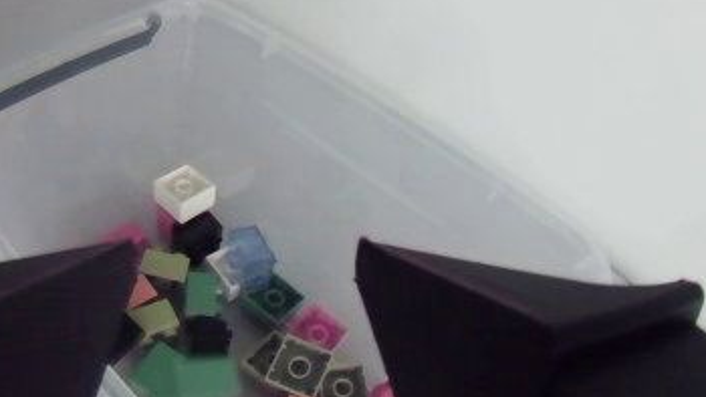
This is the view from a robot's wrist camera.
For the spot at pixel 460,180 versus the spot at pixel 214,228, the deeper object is the spot at pixel 214,228.
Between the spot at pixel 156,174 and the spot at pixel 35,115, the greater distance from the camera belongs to the spot at pixel 156,174.
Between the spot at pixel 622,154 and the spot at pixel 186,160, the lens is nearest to the spot at pixel 186,160.
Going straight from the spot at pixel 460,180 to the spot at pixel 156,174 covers 21.2cm.
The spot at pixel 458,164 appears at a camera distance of 21.3cm.
